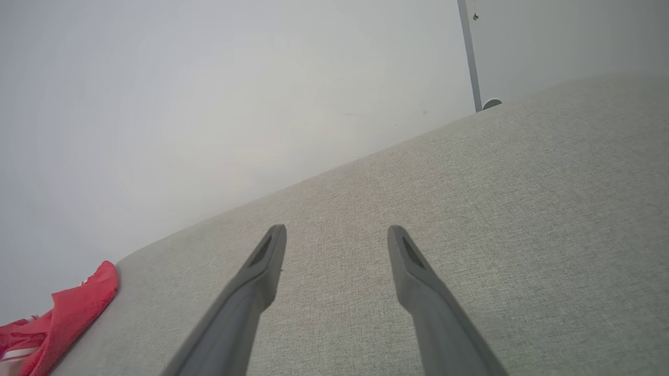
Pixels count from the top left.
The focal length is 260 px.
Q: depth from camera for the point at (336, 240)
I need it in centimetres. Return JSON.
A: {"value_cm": 27.7}
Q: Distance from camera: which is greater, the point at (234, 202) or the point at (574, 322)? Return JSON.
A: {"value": "point at (234, 202)"}
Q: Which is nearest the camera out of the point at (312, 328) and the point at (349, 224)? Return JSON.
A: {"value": "point at (312, 328)"}
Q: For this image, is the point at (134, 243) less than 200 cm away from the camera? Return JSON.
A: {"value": true}
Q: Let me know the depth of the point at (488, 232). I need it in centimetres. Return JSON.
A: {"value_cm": 20.7}
